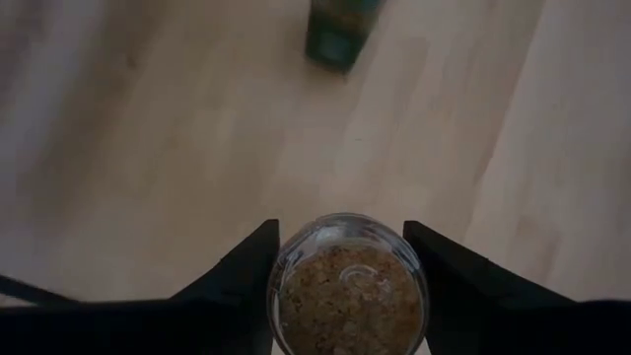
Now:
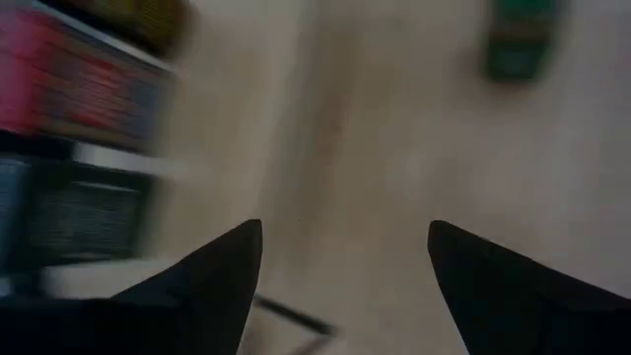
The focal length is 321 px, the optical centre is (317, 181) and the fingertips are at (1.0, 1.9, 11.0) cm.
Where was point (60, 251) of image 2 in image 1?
out of view
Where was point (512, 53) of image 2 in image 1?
[331, 35]
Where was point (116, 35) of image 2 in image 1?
out of view
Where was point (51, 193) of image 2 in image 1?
out of view
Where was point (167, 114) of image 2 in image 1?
out of view
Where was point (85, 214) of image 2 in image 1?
out of view
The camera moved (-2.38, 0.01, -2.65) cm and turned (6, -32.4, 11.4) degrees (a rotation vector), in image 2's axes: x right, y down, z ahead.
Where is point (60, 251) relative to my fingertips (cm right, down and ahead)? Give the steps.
Match in image 1: out of view, so can't triangulate
Depth ≈ 16.8 cm
Right of the camera ≈ -13.7 cm
Down from the camera ≈ 3.8 cm
Offset = (right, down, depth) − fingertips = (-13.7, 3.8, 16.8) − (1.0, 1.9, 11.0) = (-14.7, 1.9, 5.8) cm
Between the fingers? no
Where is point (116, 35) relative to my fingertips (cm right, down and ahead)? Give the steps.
Match in image 1: out of view, so can't triangulate
Depth ≈ 19.2 cm
Right of the camera ≈ -12.2 cm
Down from the camera ≈ -8.9 cm
Offset = (right, down, depth) − fingertips = (-12.2, -8.9, 19.2) − (1.0, 1.9, 11.0) = (-13.2, -10.8, 8.2) cm
Between the fingers? no
